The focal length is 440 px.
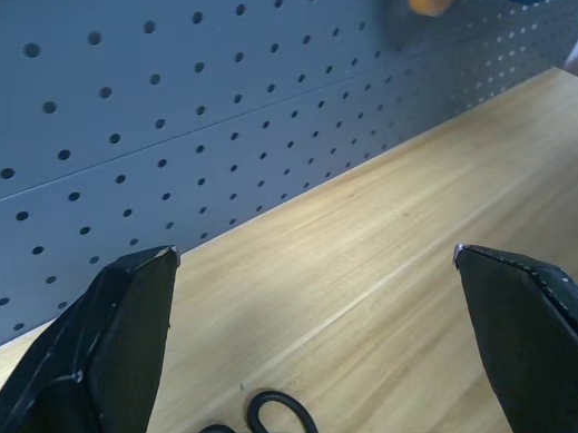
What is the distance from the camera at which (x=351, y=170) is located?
38.5 centimetres

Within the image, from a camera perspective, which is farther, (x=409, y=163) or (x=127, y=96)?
(x=409, y=163)

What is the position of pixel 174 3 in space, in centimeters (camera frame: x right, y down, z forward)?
(-5.2, -9.7, 20.0)

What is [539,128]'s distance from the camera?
0.457m

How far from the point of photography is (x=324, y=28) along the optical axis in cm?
27.1

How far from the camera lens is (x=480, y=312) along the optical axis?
95 mm

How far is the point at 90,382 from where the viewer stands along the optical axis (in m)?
0.061

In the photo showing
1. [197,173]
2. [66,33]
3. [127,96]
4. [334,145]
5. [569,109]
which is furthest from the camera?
[569,109]

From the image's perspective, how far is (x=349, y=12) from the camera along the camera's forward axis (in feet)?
0.910

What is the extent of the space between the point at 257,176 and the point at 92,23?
15.8cm

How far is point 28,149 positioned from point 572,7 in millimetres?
593

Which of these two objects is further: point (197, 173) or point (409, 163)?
point (409, 163)

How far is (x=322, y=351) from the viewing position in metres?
0.264

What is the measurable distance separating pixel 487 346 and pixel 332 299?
202mm

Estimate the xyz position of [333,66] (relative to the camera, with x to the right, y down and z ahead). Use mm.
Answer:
(30, -101, 299)

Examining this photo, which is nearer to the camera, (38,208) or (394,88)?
(38,208)

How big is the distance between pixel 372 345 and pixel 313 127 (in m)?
0.160

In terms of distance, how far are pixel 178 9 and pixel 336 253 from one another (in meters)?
0.189

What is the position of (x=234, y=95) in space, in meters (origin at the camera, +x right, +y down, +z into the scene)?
(-0.032, -0.071, 0.259)

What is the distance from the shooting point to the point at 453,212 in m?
0.357

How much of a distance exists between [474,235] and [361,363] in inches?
5.82

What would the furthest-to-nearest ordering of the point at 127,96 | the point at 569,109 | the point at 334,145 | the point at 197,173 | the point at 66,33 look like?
the point at 569,109
the point at 334,145
the point at 197,173
the point at 127,96
the point at 66,33

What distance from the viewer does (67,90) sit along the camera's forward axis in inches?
7.54
